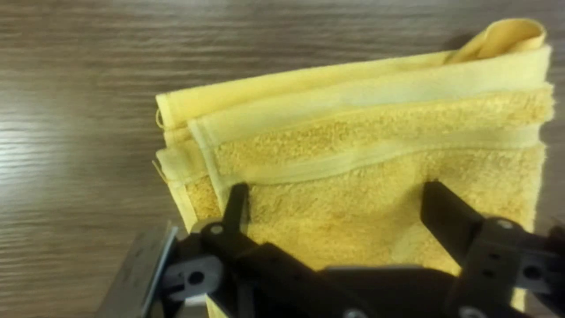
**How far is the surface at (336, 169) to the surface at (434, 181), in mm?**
49 millimetres

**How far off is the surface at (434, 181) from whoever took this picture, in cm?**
15.9 centimetres

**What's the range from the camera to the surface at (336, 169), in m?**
0.154 metres

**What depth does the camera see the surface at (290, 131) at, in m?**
0.148 metres

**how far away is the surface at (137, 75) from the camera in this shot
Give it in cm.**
14.6 centimetres

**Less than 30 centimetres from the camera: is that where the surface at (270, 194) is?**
Yes

